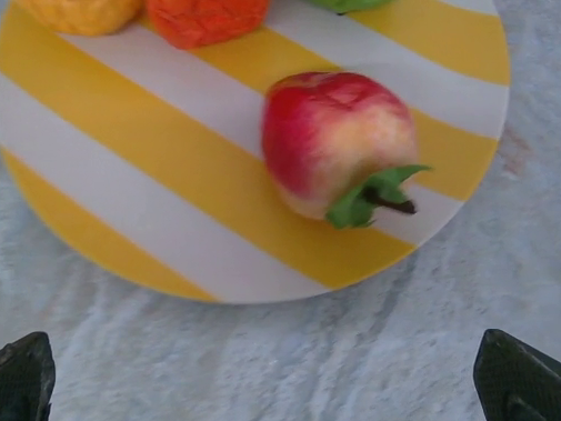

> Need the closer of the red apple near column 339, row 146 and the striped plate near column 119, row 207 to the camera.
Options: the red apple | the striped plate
the red apple
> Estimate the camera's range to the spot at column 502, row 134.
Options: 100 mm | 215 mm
215 mm
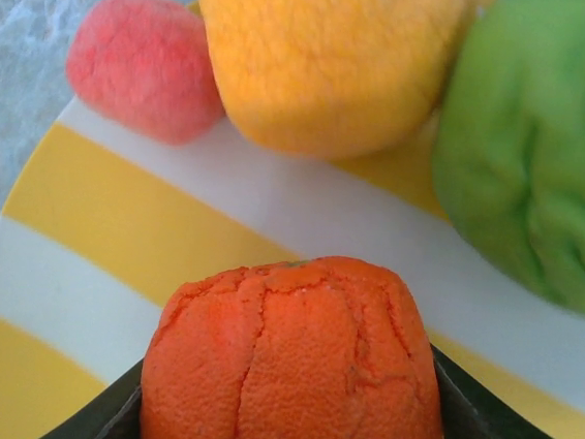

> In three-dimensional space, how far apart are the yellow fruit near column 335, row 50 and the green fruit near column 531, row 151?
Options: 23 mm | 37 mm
37 mm
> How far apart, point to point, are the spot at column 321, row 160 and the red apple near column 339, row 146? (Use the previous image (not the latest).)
8 mm
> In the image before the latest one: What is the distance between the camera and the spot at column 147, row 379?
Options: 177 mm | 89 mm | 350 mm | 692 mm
177 mm
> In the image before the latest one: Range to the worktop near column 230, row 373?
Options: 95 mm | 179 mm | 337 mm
179 mm
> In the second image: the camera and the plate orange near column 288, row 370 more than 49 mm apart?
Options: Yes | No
Yes
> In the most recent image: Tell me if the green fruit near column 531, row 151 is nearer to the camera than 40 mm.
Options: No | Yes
No
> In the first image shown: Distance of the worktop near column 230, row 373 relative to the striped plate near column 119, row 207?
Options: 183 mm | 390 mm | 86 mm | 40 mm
86 mm
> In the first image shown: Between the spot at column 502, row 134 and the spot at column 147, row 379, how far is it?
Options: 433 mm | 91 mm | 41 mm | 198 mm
198 mm
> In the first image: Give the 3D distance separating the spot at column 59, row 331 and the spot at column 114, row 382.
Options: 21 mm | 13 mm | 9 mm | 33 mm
33 mm
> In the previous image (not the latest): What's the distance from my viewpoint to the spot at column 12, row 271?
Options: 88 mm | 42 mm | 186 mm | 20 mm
186 mm
